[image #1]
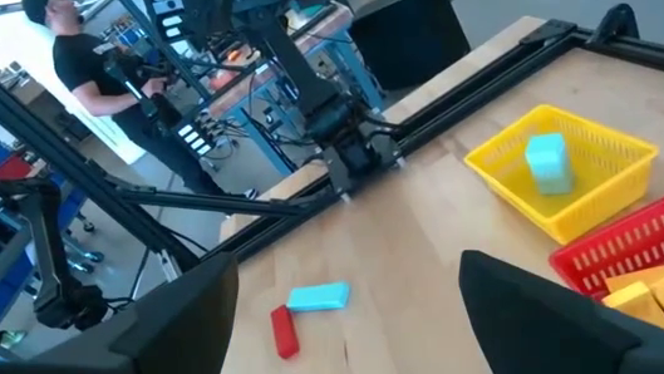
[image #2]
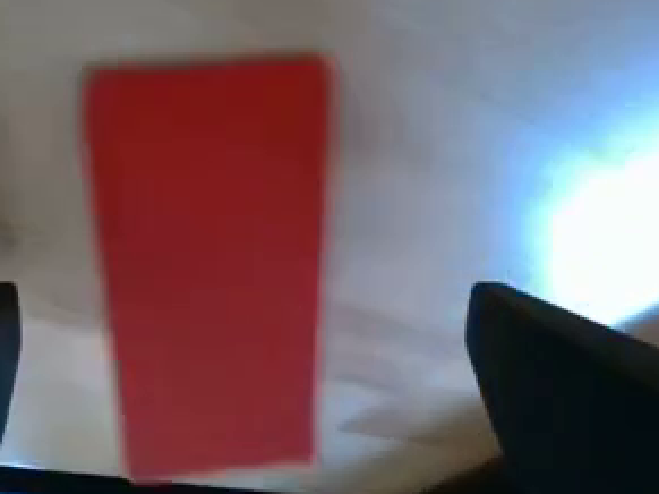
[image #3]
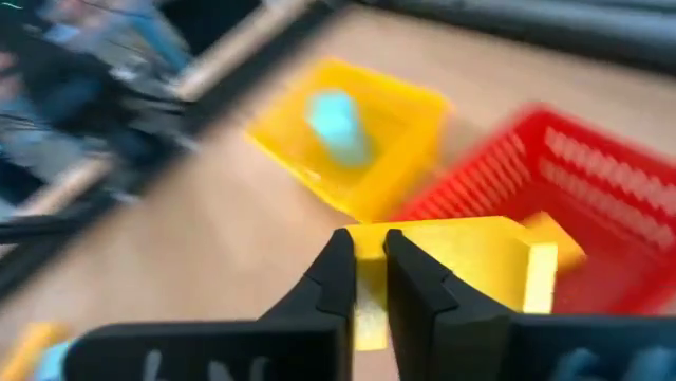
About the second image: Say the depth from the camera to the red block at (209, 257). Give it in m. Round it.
0.11 metres
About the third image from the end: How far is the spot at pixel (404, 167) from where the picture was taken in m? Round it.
0.65 metres
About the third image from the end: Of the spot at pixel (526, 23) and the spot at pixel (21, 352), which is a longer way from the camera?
the spot at pixel (21, 352)
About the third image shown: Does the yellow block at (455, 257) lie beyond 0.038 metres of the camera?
yes
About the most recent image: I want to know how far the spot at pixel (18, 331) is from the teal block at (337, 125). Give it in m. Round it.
0.43 metres
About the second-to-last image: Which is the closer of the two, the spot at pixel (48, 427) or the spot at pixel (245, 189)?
the spot at pixel (245, 189)
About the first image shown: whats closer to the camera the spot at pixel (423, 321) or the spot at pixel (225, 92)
the spot at pixel (423, 321)
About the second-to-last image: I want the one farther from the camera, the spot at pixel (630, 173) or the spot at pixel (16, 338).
the spot at pixel (630, 173)
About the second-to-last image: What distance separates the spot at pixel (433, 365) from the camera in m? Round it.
0.16 metres
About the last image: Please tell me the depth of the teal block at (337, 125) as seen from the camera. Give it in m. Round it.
0.28 metres
